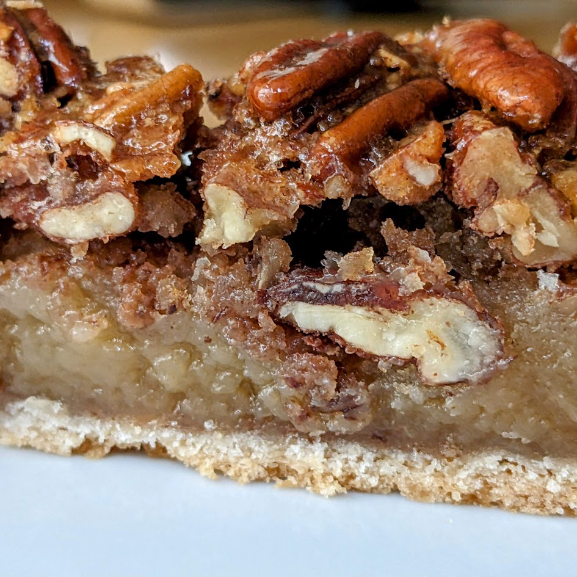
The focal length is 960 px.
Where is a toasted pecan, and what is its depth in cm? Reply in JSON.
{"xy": [306, 69], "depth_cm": 9.2}
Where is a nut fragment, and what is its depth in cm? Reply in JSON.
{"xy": [394, 323], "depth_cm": 9.3}
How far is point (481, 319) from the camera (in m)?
0.091
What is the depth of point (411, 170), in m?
0.090
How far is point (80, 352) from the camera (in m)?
0.103
